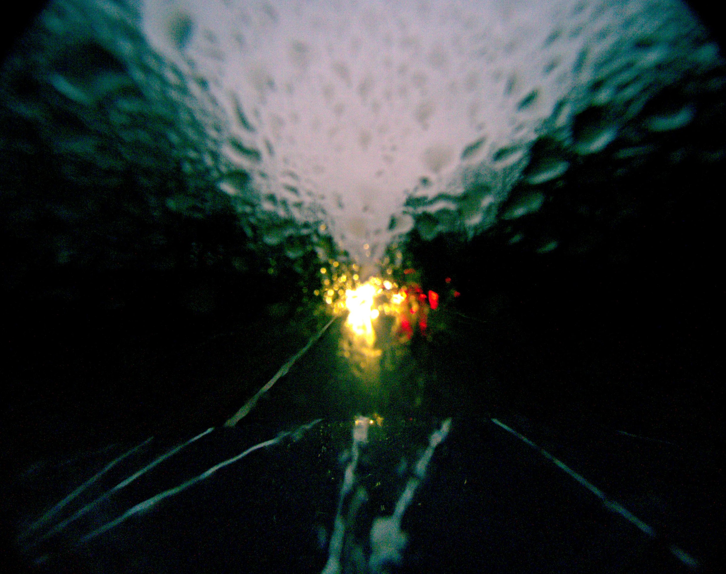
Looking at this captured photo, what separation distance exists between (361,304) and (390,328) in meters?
22.6

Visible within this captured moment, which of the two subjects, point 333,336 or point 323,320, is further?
point 323,320

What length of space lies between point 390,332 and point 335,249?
1666 inches

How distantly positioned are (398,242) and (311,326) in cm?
5989

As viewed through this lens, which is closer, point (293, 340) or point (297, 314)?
point (293, 340)

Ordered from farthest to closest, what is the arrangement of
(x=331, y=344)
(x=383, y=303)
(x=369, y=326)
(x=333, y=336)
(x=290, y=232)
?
(x=290, y=232), (x=383, y=303), (x=369, y=326), (x=333, y=336), (x=331, y=344)

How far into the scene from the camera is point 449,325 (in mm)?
10120

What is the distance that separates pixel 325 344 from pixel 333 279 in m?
66.8

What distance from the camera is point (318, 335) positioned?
29.5 feet

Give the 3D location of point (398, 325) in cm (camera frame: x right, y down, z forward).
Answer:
(149, 154, 1103)

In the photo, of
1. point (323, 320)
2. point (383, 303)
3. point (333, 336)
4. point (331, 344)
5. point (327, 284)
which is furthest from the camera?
point (327, 284)

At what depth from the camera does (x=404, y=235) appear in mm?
70662

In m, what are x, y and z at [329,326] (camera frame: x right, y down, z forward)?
(-1.52, 1.61, 11.13)

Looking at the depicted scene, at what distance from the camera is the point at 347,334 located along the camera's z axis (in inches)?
360

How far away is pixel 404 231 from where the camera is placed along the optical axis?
2866 inches

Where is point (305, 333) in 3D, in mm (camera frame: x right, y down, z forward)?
(-2291, 1705, 9965)

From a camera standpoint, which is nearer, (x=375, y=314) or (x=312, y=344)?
(x=312, y=344)

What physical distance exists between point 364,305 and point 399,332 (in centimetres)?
2378

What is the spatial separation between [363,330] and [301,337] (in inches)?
93.7

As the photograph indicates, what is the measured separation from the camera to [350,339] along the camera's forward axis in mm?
8317

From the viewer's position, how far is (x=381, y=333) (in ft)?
30.6

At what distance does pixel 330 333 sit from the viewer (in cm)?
934

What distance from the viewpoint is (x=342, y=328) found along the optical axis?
34.6 ft
